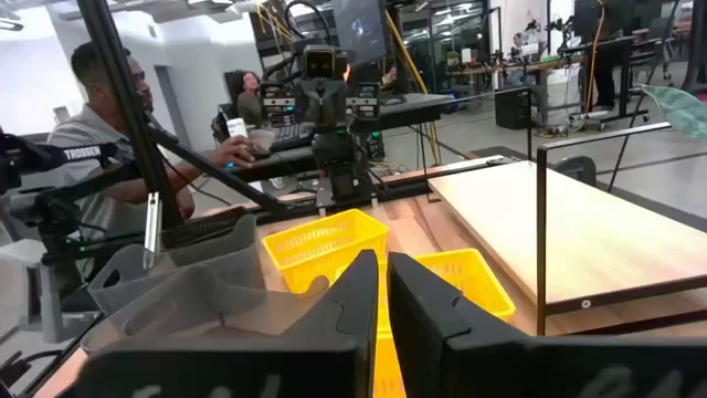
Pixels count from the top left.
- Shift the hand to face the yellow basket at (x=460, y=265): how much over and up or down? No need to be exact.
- Right by 10 cm, then down by 14 cm.
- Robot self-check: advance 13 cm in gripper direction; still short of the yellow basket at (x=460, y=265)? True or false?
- True.
